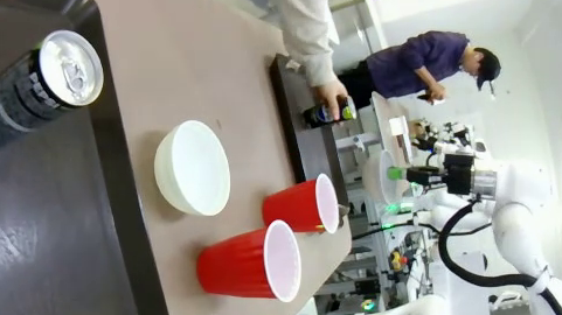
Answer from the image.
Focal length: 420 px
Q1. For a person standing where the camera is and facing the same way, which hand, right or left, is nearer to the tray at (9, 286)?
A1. left

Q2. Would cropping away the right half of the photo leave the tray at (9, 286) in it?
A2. yes

